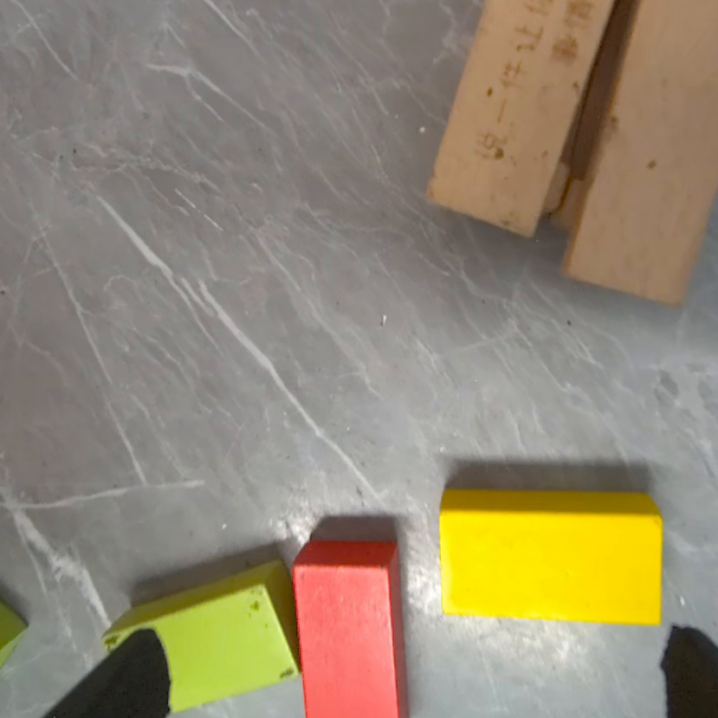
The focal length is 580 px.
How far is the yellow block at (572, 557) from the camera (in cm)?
15.7
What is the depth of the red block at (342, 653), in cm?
17.8
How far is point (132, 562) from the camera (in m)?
0.198
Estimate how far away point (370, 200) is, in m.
0.172
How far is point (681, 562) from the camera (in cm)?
17.1
